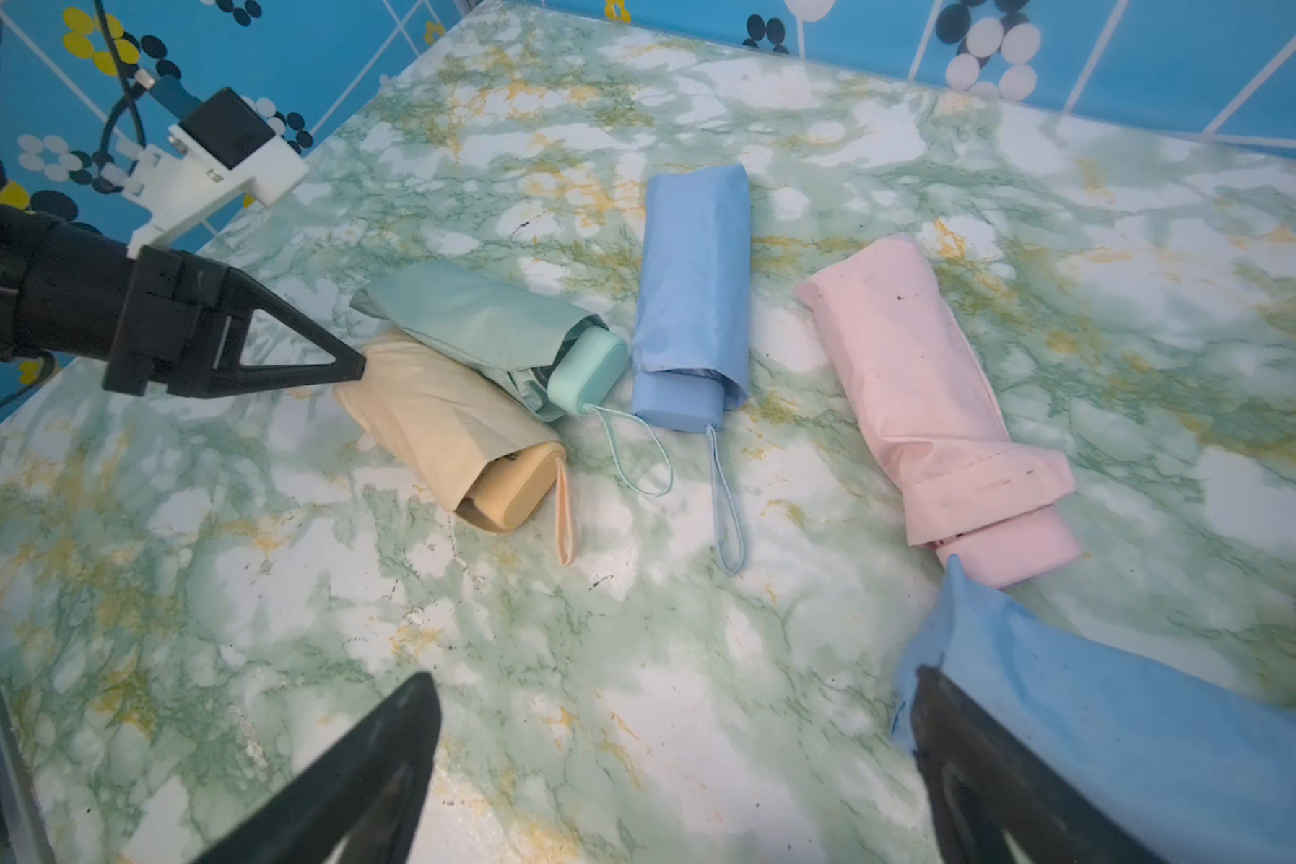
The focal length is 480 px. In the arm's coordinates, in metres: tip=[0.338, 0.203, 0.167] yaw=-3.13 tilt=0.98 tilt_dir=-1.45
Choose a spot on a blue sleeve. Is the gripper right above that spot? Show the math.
Blue sleeve: pixel (1105, 713)
Spot straight below the gripper: (715, 707)
Offset right in the image ≈ 0.136 m
Offset up in the image ≈ -0.002 m
Image right, in the arm's axes = (cos(yaw), sin(yaw)) = (cos(-3.13), sin(-3.13)) = (-1.000, -0.012)
Image up, in the arm's axes = (-sin(yaw), cos(yaw)) = (0.012, -1.000)
Move = offset right × image right + offset up × image up = 0.136 × (-1.000, -0.012) + (-0.002) × (0.012, -1.000) = (-0.136, 0.000) m
Target = tip + move = (0.338, 0.203) + (-0.136, 0.000) = (0.202, 0.203) m
Length of the move = √((-0.136)² + 0.000²) = 0.136 m
Lined up (within 0.02 m)? 0.136 ≥ 0.02, so no
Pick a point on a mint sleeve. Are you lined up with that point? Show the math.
Mint sleeve: pixel (468, 315)
Spot straight below the gripper: (715, 707)
Offset right in the image ≈ -0.139 m
Offset up in the image ≈ 0.196 m
Image right, in the arm's axes = (cos(yaw), sin(yaw)) = (cos(-3.13), sin(-3.13)) = (-1.000, -0.012)
Image up, in the arm's axes = (-sin(yaw), cos(yaw)) = (0.012, -1.000)
Move = offset right × image right + offset up × image up = -0.139 × (-1.000, -0.012) + 0.196 × (0.012, -1.000) = (0.141, -0.194) m
Target = tip + move = (0.338, 0.203) + (0.141, -0.194) = (0.479, 0.009) m
Length of the move = √(0.141² + (-0.194)²) = 0.240 m
Lined up (within 0.02 m)? 0.240 ≥ 0.02, so no
